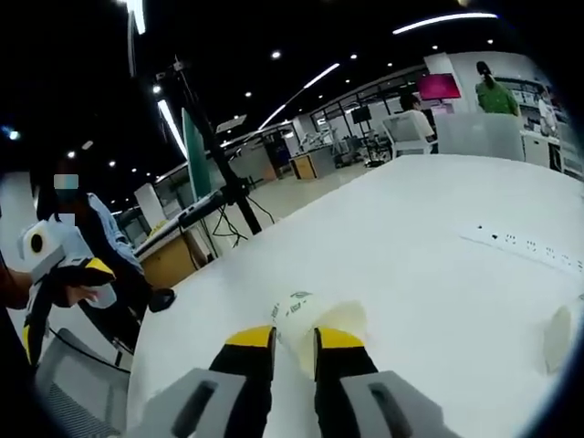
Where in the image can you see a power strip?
(529, 252)

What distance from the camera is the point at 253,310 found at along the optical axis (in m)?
0.257

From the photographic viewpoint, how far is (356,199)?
1.591ft

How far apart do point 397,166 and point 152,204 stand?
707.8 cm

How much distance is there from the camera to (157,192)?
5334mm

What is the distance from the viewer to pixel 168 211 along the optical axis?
5.530 m

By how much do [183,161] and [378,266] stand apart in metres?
7.005

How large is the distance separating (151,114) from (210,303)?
12.342ft

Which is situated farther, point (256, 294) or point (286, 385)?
point (256, 294)

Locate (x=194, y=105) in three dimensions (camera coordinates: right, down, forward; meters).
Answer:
(-0.299, -0.397, 0.428)

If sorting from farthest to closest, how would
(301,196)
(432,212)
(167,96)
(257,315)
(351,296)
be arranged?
(301,196), (167,96), (432,212), (257,315), (351,296)

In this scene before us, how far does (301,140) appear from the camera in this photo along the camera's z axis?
5.290 meters

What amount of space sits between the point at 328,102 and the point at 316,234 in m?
6.544

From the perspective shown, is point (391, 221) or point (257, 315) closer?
point (257, 315)

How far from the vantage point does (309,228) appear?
0.434 meters

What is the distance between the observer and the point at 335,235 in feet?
1.176

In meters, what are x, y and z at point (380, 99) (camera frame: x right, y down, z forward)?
(2.581, -4.061, 4.202)

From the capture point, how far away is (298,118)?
17.893ft

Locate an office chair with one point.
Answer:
(78, 388)
